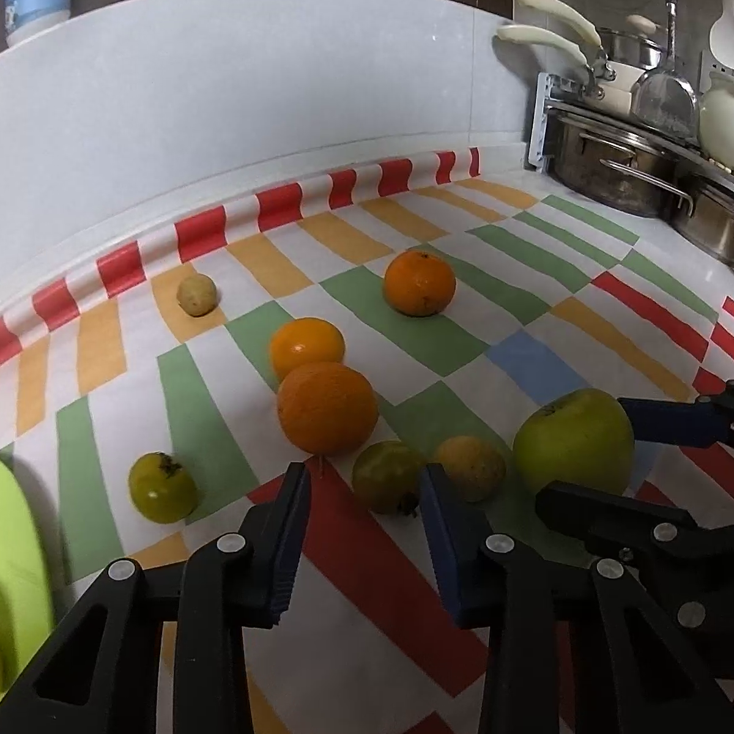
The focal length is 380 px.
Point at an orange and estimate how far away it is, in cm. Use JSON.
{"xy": [326, 402], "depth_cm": 13.7}
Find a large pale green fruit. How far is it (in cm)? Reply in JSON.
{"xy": [581, 438], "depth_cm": 11.0}
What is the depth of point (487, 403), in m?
0.175
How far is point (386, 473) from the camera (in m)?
0.126
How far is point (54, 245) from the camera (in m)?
0.216
